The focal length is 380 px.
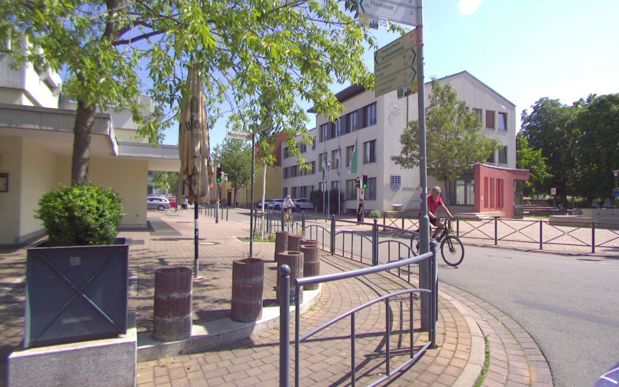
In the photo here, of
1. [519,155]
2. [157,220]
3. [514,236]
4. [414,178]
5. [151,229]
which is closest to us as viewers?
[151,229]

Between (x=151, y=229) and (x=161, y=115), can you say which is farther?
(x=151, y=229)

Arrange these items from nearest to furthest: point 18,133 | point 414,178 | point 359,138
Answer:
point 18,133 → point 414,178 → point 359,138

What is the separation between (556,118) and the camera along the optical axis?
153 ft

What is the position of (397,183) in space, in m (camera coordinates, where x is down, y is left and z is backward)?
(-0.82, -7.58, -32.28)

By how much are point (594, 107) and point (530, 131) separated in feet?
25.3

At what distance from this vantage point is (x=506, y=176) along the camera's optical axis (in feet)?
111

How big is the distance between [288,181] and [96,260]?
5388 cm

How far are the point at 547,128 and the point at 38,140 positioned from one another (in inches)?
2092

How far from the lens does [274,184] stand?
64866 millimetres

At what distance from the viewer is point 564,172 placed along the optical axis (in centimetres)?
4556

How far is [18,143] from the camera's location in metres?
9.75

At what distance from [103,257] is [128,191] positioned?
7.90m

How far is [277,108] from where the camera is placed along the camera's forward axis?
7152 mm

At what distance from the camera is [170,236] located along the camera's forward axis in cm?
1211

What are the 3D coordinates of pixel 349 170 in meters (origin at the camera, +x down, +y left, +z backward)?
(-1.80, -3.28, -31.30)

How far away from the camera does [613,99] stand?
42.7 m

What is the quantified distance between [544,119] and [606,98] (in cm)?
696

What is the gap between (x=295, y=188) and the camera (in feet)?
218

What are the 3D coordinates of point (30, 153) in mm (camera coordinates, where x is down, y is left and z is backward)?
(-1077, 7866, -10626)

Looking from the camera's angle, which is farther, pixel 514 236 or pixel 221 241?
pixel 514 236

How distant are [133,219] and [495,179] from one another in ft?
96.3
